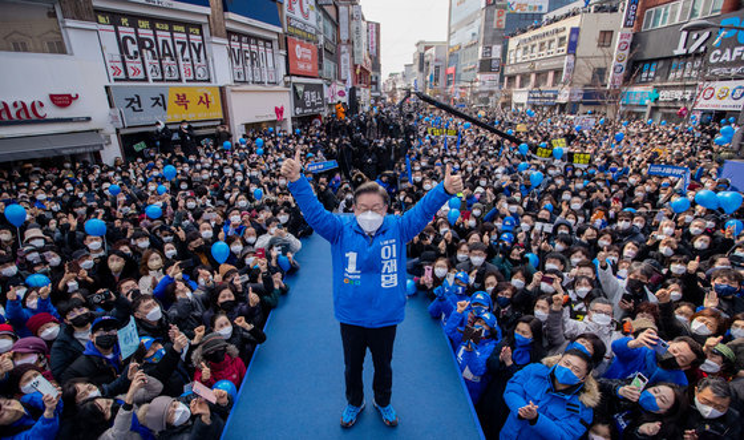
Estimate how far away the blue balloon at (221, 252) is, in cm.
478.1
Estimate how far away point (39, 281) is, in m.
4.078
